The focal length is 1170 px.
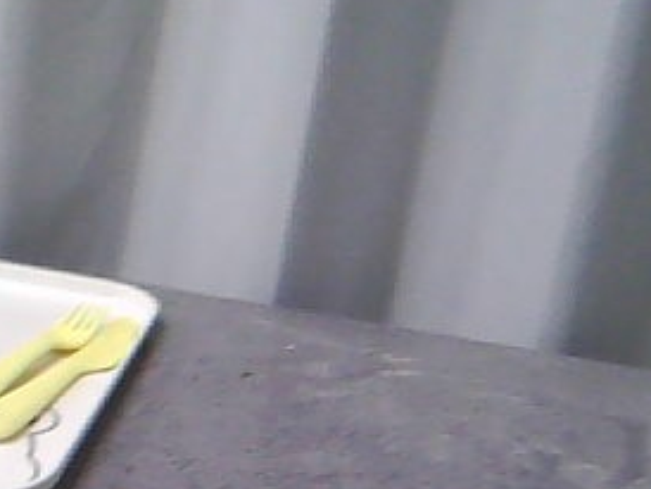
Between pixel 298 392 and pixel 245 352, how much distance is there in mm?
54

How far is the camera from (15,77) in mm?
720

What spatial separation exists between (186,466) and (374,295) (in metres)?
0.28

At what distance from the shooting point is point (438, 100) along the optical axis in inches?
29.15

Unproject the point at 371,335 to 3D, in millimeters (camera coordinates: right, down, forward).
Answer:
(28, 56, 719)

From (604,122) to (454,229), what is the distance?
4.38 inches

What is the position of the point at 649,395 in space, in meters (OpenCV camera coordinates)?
(0.184, 0.087, 0.696)

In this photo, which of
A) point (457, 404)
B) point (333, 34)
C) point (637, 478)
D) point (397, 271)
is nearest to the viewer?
point (637, 478)

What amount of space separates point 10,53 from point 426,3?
25.5cm

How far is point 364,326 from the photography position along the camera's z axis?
731mm

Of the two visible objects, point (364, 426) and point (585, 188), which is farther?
point (585, 188)

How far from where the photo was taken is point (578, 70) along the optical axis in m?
0.71

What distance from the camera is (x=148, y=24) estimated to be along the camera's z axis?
2.479 feet

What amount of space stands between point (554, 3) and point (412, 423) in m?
0.26

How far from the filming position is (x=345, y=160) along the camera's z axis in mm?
743

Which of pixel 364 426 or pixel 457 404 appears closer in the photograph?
pixel 364 426

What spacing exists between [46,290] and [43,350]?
3.88 inches

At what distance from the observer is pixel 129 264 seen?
0.80m

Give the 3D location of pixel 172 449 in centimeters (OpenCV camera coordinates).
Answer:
(-7.1, 9.5, 53.4)

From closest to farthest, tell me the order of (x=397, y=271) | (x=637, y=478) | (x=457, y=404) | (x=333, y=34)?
(x=637, y=478)
(x=457, y=404)
(x=333, y=34)
(x=397, y=271)

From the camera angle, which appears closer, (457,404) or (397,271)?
(457,404)

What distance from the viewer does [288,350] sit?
2.217 feet

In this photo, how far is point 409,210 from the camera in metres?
0.76
